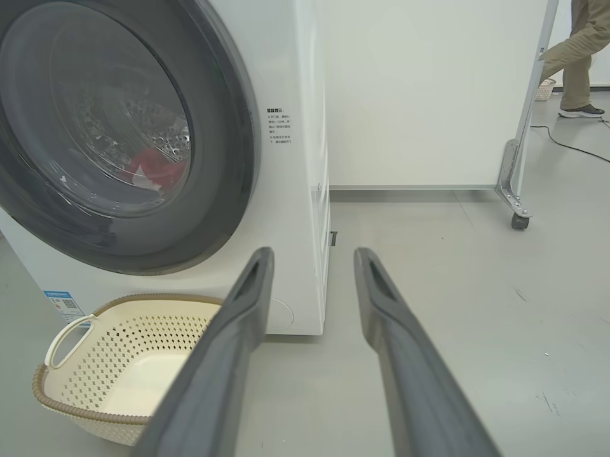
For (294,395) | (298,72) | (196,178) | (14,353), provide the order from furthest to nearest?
(14,353) > (294,395) > (196,178) > (298,72)

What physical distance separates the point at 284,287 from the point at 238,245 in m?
0.106

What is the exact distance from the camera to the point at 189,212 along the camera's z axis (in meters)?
0.424

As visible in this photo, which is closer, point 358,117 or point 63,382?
point 63,382

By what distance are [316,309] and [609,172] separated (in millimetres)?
1341

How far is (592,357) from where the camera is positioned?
0.544 m

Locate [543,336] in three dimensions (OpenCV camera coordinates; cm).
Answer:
(45.3, 20.5, 59.1)

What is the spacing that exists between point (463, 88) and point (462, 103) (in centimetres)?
3.9

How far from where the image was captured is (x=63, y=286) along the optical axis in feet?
1.873

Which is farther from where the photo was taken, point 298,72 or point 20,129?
point 20,129

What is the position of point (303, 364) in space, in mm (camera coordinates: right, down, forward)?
(-3, 244, 566)

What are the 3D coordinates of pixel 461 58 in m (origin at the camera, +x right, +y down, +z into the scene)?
(0.399, -0.434, 0.790)

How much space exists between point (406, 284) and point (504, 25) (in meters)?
0.668

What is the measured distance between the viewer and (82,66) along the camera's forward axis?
413 mm

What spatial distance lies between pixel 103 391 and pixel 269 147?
0.496m

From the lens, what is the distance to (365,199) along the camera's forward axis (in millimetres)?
1097

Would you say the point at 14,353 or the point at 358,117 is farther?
the point at 358,117

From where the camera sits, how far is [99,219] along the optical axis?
0.464 meters

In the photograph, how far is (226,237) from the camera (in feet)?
1.394

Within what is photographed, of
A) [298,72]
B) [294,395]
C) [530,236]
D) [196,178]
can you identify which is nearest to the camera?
[298,72]

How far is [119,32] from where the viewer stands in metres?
0.352

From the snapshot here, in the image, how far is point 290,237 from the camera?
0.465 metres

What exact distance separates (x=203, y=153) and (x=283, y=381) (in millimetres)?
401
